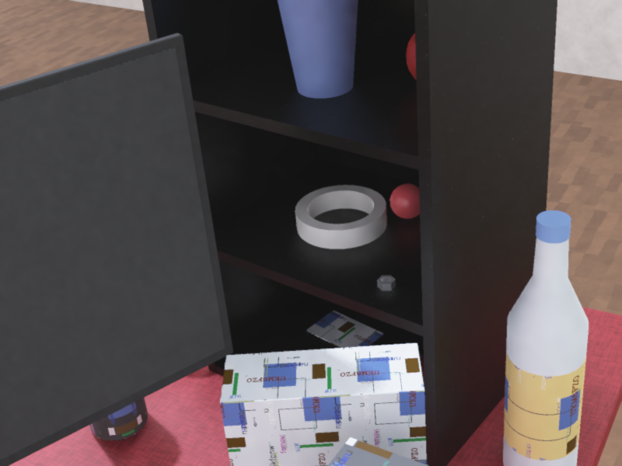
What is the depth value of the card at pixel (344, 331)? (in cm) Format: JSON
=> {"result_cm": 119.3}
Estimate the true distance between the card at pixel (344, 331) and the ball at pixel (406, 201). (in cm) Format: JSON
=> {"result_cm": 23.0}
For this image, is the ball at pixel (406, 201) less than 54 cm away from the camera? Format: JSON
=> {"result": false}
